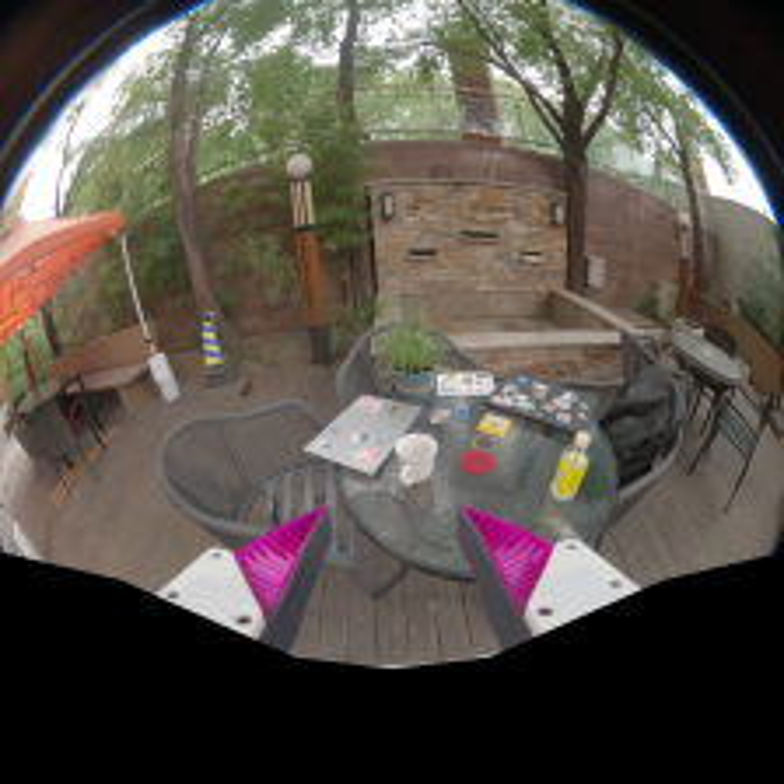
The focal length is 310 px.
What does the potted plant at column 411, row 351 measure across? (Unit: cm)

22.4 cm.

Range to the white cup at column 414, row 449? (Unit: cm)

71.1 cm.

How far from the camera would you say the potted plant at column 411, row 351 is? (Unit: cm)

93.6 cm.

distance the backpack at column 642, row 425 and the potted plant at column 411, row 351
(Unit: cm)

82.3 cm.

